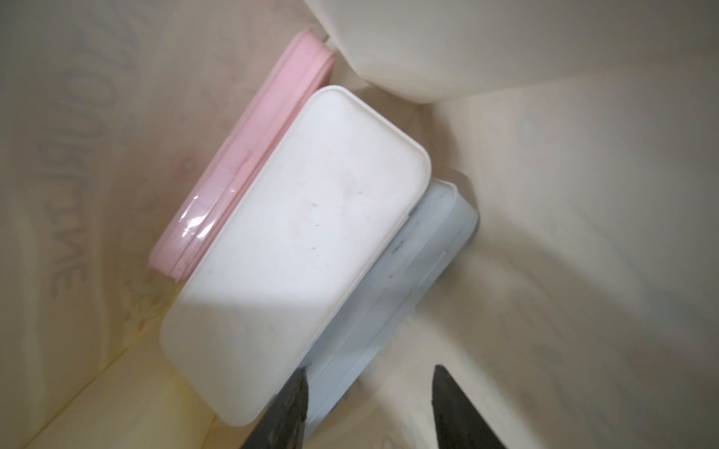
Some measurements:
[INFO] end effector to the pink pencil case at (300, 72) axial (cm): 11.7
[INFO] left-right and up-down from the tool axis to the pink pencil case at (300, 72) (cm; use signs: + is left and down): +3.9, -10.0
